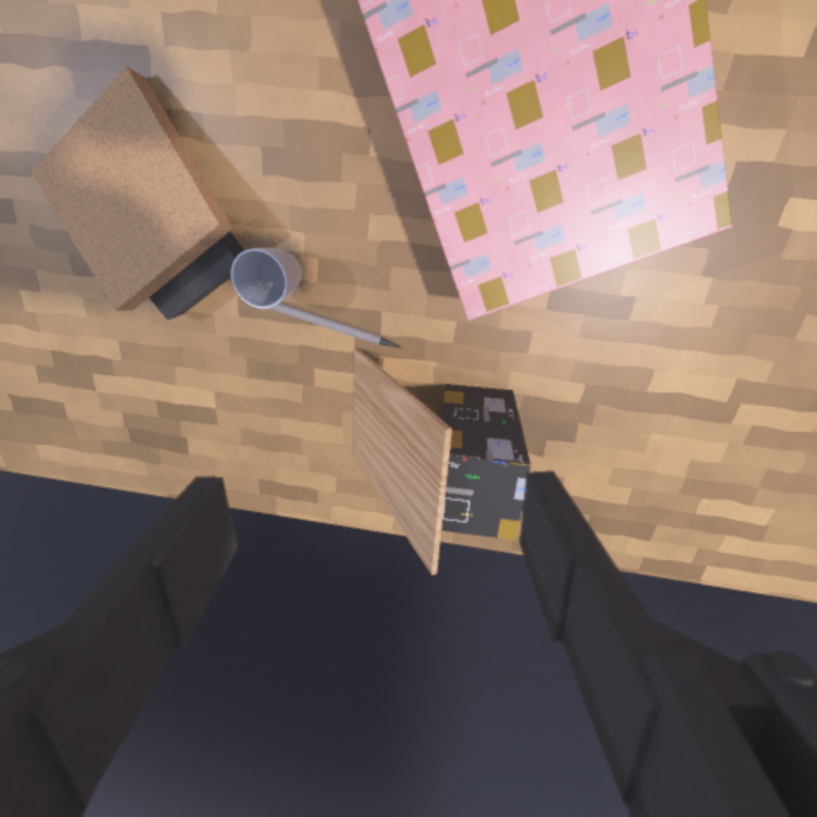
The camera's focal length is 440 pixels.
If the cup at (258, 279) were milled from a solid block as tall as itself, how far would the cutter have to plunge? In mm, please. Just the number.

46

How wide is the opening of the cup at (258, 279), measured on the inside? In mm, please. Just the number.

46

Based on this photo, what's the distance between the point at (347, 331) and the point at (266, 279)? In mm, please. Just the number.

90

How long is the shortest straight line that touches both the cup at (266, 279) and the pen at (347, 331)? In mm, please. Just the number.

10

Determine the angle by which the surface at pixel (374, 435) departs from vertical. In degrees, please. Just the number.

32

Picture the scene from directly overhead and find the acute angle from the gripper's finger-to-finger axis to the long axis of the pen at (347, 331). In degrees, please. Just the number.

18

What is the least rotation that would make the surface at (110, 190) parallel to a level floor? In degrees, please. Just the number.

13

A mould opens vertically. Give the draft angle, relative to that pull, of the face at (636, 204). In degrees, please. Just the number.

90

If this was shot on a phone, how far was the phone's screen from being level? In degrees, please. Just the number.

25

